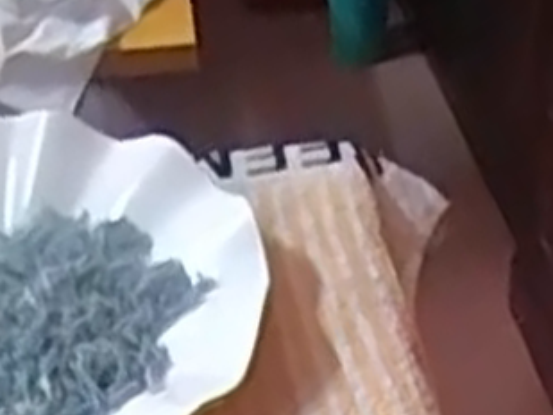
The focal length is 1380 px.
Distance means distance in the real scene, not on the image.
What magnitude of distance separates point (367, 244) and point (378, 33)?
1.099 metres

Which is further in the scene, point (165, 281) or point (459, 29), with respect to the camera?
point (459, 29)

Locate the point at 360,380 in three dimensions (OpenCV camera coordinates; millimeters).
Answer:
(27, 54, 435)

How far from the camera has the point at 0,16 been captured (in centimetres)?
61.8

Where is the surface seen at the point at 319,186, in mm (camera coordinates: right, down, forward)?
(16, -8, 516)

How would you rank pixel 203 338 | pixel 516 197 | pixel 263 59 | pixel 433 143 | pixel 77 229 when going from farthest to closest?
pixel 263 59 → pixel 433 143 → pixel 516 197 → pixel 77 229 → pixel 203 338

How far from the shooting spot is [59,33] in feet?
2.003

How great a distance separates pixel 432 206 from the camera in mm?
549

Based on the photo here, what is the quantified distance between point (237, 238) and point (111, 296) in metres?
0.046

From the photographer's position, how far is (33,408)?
1.344 feet

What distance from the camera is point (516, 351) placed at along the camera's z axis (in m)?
1.503

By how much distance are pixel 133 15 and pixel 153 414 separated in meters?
0.276

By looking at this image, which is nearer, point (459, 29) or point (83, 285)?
point (83, 285)

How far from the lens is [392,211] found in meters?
0.531

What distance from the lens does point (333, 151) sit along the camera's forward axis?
1.760 feet

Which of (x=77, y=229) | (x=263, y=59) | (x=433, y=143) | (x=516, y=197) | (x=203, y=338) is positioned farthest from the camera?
(x=263, y=59)

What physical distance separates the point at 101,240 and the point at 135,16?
191 millimetres

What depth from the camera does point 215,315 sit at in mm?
440

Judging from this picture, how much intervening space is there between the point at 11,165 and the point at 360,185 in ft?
0.418

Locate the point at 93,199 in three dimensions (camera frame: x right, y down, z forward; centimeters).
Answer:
(-6.4, -0.3, 49.0)

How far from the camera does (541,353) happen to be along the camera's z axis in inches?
38.94

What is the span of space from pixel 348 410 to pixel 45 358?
9.3cm

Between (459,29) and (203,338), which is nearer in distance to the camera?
(203,338)
